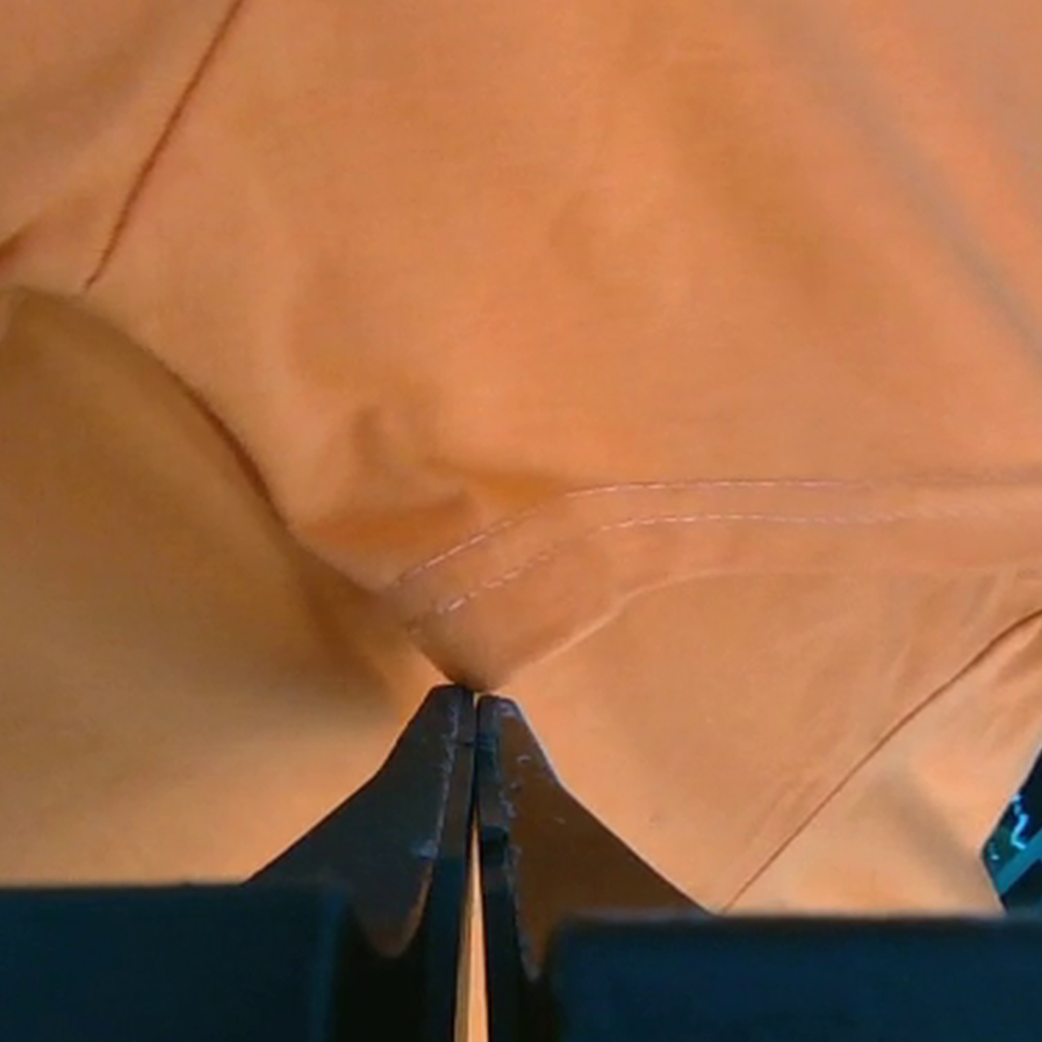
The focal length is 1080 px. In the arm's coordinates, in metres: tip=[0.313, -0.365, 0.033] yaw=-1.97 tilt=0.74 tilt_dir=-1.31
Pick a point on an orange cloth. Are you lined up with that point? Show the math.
Orange cloth: at (175, 333)
Going straight down, the gripper lands at: (413, 671)
Gap right in the picture ≈ -0.031 m
Gap up in the picture ≈ 0.054 m
Picture right, in the arm's axes = (cos(yaw), sin(yaw)) = (cos(-1.97), sin(-1.97)) = (-0.389, -0.921)
Picture up, in the arm's axes = (-sin(yaw), cos(yaw)) = (0.921, -0.389)
Move = gap right × picture right + gap up × picture up = -0.031 × (-0.389, -0.921) + 0.054 × (0.921, -0.389) = (0.062, 0.008) m
New position = tip + move = (0.313, -0.365) + (0.062, 0.008) = (0.375, -0.357) m
Length of the move = √(0.062² + 0.008²) = 0.063 m
Lined up (within 0.02 m)? 0.063 ≥ 0.02, so no
